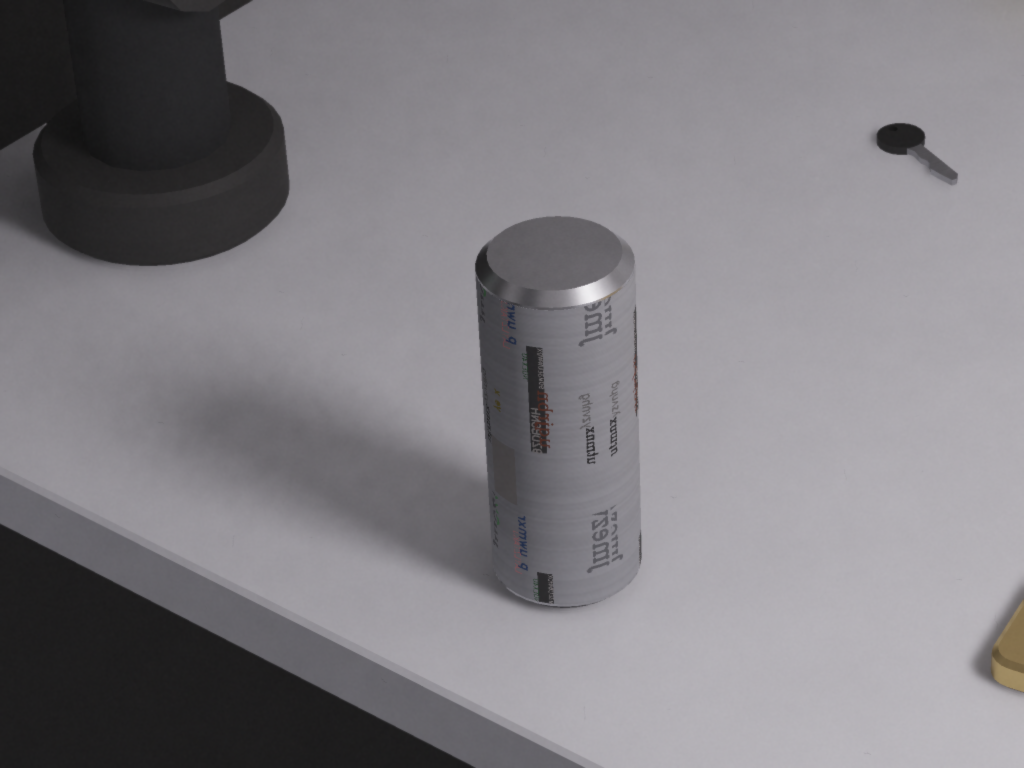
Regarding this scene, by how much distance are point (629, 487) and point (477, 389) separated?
144 millimetres

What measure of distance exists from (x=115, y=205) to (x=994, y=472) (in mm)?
375

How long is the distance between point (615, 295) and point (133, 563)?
0.764ft

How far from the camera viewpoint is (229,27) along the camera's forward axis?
1.39 m

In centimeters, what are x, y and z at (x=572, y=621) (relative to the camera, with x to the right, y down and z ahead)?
(2.1, 8.3, 102.8)

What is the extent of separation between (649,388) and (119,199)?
23.6cm

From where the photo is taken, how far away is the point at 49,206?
1.23 metres

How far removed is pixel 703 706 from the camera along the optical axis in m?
0.99

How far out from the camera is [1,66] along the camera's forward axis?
128.9cm

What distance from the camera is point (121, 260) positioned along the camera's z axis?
122.0 cm

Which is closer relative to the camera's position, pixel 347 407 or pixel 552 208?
pixel 347 407

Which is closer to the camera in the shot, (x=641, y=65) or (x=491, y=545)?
(x=491, y=545)

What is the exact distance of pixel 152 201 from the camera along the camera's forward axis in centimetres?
120.4

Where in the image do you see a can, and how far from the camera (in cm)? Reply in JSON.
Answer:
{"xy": [561, 409], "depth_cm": 97.9}

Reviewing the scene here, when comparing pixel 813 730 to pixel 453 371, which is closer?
pixel 813 730

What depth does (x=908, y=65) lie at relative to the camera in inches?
52.47

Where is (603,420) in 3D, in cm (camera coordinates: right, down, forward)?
(3.1, 1.2, 98.7)

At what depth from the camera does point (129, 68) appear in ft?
3.91
